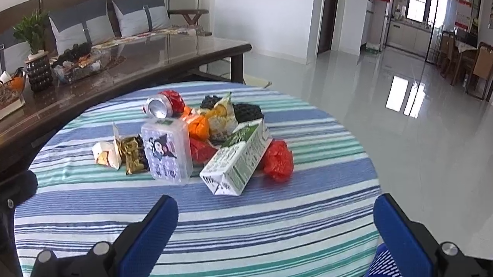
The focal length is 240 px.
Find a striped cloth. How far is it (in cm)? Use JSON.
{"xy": [259, 248], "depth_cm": 23.7}
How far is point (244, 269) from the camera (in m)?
0.213
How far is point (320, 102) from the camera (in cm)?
177.5
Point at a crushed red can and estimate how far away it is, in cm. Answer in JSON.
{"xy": [164, 105], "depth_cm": 43.3}
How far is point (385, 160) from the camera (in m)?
1.198
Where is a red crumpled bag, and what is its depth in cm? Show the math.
Position in the image: (279, 160)
Endpoints: (263, 155), (293, 166)
Apparent size = √((293 − 263)² + (166 − 155)²) = 32 px
Physical size ≈ 4.6 cm
Distance from the camera = focal length × physical size ÷ apparent size = 240 × 4.6 ÷ 32 = 34.5 cm
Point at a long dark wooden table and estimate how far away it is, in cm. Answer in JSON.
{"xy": [151, 64], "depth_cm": 71.0}
